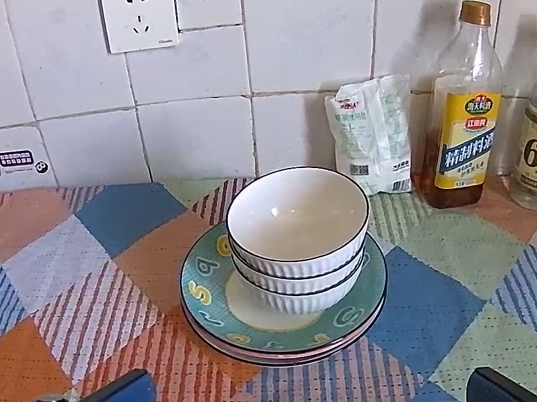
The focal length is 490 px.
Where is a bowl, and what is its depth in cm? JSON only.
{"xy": [300, 221], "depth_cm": 42.6}
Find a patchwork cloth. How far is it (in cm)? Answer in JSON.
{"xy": [56, 289], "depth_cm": 52.6}
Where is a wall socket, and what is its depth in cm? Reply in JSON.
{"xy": [140, 18], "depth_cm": 49.8}
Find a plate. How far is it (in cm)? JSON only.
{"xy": [205, 278], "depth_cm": 49.1}
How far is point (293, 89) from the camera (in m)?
0.58
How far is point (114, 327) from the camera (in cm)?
48.5
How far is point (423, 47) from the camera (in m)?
0.55
